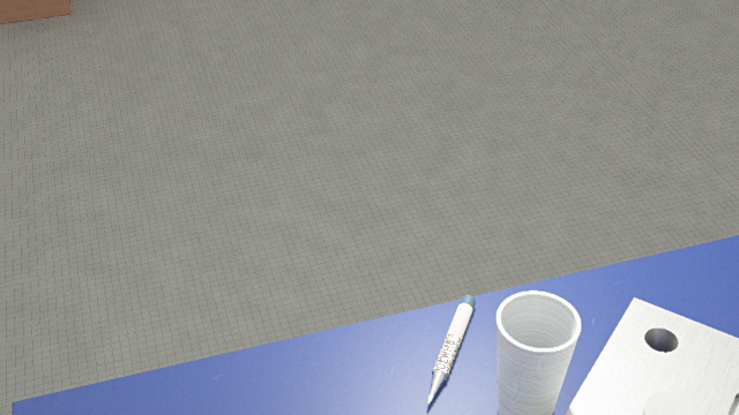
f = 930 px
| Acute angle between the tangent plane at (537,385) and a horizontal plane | 85 deg |
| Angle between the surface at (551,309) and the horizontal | 85 deg |
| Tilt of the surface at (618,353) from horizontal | 0 deg |
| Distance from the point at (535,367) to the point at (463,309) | 167mm |
